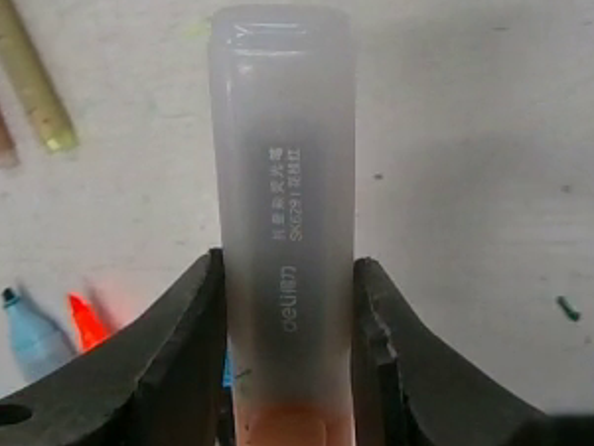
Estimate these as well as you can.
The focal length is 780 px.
What depth does the camera see the point at (289, 271) at, in m?
0.137
Would you say the point at (50, 60) lies more than 0.5 metres from where the camera is? Reply YES or NO.
NO
Is the distance from the camera to the point at (537, 385) greater than the distance to the point at (257, 137)? Reply YES or NO.
YES
